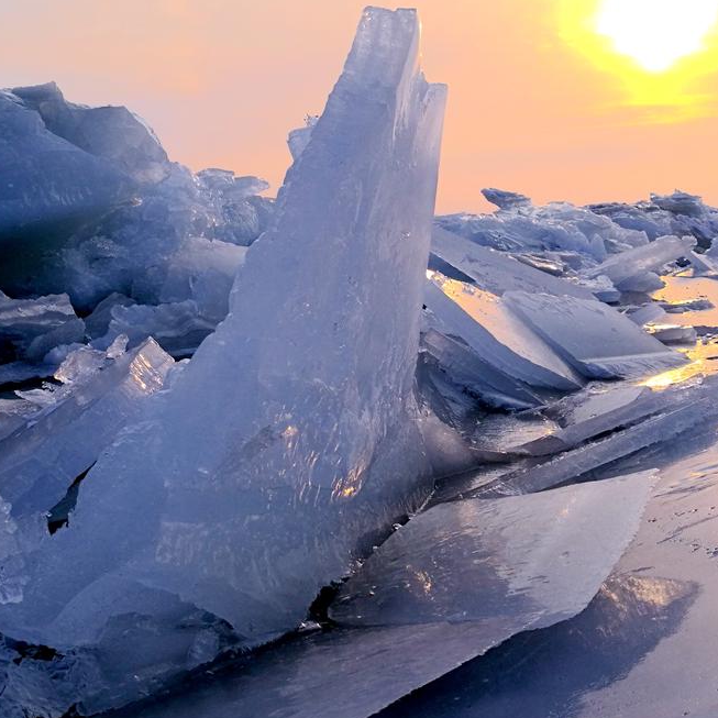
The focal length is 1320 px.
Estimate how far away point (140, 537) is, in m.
1.50
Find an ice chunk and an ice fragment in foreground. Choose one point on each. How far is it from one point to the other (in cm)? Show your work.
Ice chunk: at (324, 672), depth: about 146.6 cm
Ice fragment in foreground: at (276, 391), depth: about 160.2 cm
Offset in the image plane: about 31.9 cm
Depth offset = 160.2 - 146.6 = 13.6 cm
Straight-line distance = sqrt(offset in the image plane^2 + depth offset^2) = sqrt(31.9^2 + 13.6^2) = 34.7 cm
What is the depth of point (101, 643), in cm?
151.1
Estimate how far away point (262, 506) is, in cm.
160.7
